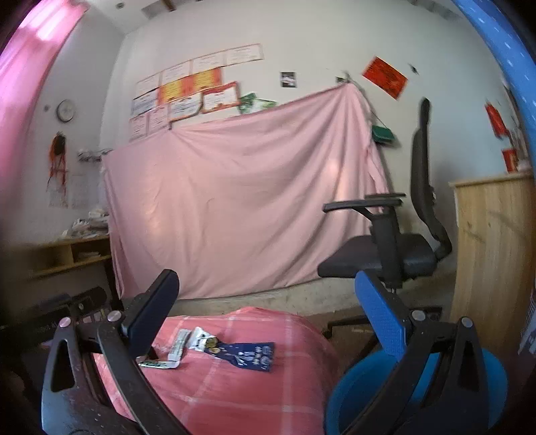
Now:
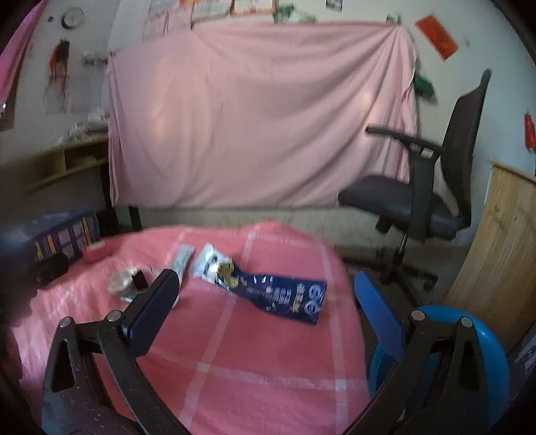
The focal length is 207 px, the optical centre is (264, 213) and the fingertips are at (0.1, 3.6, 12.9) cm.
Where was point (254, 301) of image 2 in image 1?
[231, 361]
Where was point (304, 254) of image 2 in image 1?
[271, 326]
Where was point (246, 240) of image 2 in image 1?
[228, 322]
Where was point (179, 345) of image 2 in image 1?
[179, 389]
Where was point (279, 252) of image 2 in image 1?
[252, 327]
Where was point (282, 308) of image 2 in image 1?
[249, 363]
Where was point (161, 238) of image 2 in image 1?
[166, 325]
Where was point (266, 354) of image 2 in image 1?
[236, 391]
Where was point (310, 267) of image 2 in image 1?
[274, 335]
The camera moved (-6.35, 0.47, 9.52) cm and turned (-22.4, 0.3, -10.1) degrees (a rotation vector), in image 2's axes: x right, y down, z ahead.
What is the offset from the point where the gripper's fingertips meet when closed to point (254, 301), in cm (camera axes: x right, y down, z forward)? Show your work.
Match in image 1: (231, 361)
Lens distortion: too large to triangulate
Depth ≈ 19.2 cm
Right of the camera ≈ -1.0 cm
Down from the camera ≈ 8.8 cm
From the fingertips = (right, down, depth) − fingertips = (-1.0, 8.8, 19.2) − (0.1, 3.6, 12.9) = (-1.1, 5.2, 6.3) cm
Would the fingertips close on that exact spot? no
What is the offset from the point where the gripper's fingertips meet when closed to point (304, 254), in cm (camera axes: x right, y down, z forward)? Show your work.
Match in image 1: (271, 326)
Lens distortion: noticeable, but triangulation still works here
With the camera's turn undone = (271, 326) rotated by (22.4, -0.3, 10.1) degrees = (258, 235)
Disparity in x = 258 − 304 = -46 px
Pixels from centre = 258 − 264 = -6 px
Depth = (focal length × move right − pixels from centre × move ahead) / disparity = (207 × (-6.35) − (-6) × 9.52) / (-46) = (-1314.45 − (-57.12)) / (-46) = -1257.33 / (-46) = 27.3 cm
Right of the camera ≈ 5.4 cm
Down from the camera ≈ 5.6 cm
From the fingertips = (right, down, depth) − fingertips = (5.4, 5.6, 27.3) − (0.1, 3.6, 12.9) = (5.3, 2.0, 14.4) cm
Would the fingertips close on that exact spot? no
